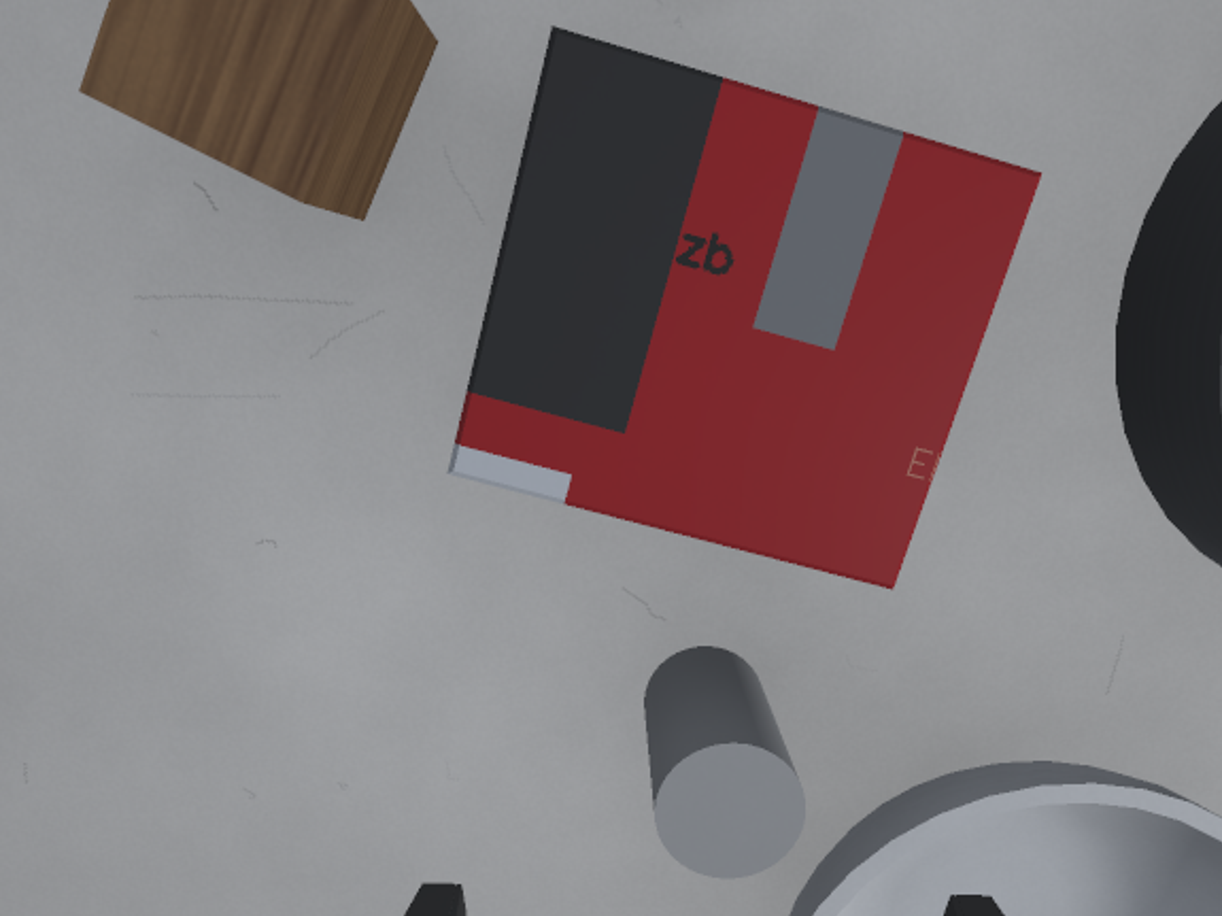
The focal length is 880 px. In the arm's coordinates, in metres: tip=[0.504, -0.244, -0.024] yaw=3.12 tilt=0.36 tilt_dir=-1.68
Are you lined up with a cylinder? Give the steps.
Cylinder: pixel (719, 766)
Where the gripper would land: (679, 756)
Gap right in the picture ≈ 0.003 m
Gap up in the picture ≈ 0.018 m
Picture right, in the arm's axes = (cos(yaw), sin(yaw)) = (cos(3.12), sin(3.12)) = (-1.000, 0.022)
Picture up, in the arm's axes = (-sin(yaw), cos(yaw)) = (-0.022, -1.000)
Move = gap right · picture right + gap up · picture up = 0.003 · (-1.000, 0.022) + 0.018 · (-0.022, -1.000) = (-0.003, -0.018) m
New position = tip + move = (0.504, -0.244) + (-0.003, -0.018) = (0.501, -0.262) m
Length of the move = √((-0.003)² + (-0.018)²) = 0.018 m
Lined up (within 0.02 m)? 0.018 < 0.02, so yes
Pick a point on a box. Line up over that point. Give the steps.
Box: pixel (734, 311)
Where the gripper would land: (679, 756)
Gap right in the picture ≈ 0.002 m
Gap up in the picture ≈ 0.076 m
Picture right, in the arm's axes = (cos(yaw), sin(yaw)) = (cos(3.12), sin(3.12)) = (-1.000, 0.022)
Picture up, in the arm's axes = (-sin(yaw), cos(yaw)) = (-0.022, -1.000)
Move = gap right · picture right + gap up · picture up = 0.002 · (-1.000, 0.022) + 0.076 · (-0.022, -1.000) = (-0.004, -0.076) m
New position = tip + move = (0.504, -0.244) + (-0.004, -0.076) = (0.500, -0.320) m
Length of the move = √((-0.004)² + (-0.076)²) = 0.076 m
Lined up to begin with (within 0.02 m)? 0.076 ≥ 0.02, so no
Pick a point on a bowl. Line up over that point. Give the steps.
Bowl: pixel (1059, 889)
Where the gripper would land: (679, 756)
Gap right in the picture ≈ 0.068 m
Gap up in the picture ≈ -0.023 m
Picture right, in the arm's axes = (cos(yaw), sin(yaw)) = (cos(3.12), sin(3.12)) = (-1.000, 0.022)
Picture up, in the arm's axes = (-sin(yaw), cos(yaw)) = (-0.022, -1.000)
Move = gap right · picture right + gap up · picture up = 0.068 · (-1.000, 0.022) + (-0.023) · (-0.022, -1.000) = (-0.067, 0.024) m
New position = tip + move = (0.504, -0.244) + (-0.067, 0.024) = (0.437, -0.220) m
Length of the move = √((-0.067)² + 0.024²) = 0.071 m
Lined up to begin with (within 0.02 m)? 0.071 ≥ 0.02, so no
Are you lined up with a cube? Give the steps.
Cube: pixel (268, 77)
Where the gripper would land: (679, 756)
Gap right in the picture ≈ -0.052 m
Gap up in the picture ≈ 0.102 m
Picture right, in the arm's axes = (cos(yaw), sin(yaw)) = (cos(3.12), sin(3.12)) = (-1.000, 0.022)
Picture up, in the arm's axes = (-sin(yaw), cos(yaw)) = (-0.022, -1.000)
Move = gap right · picture right + gap up · picture up = -0.052 · (-1.000, 0.022) + 0.102 · (-0.022, -1.000) = (0.050, -0.103) m
New position = tip + move = (0.504, -0.244) + (0.050, -0.103) = (0.554, -0.347) m
Length of the move = √(0.050² + (-0.103)²) = 0.114 m
Lined up (within 0.02 m)? 0.114 ≥ 0.02, so no
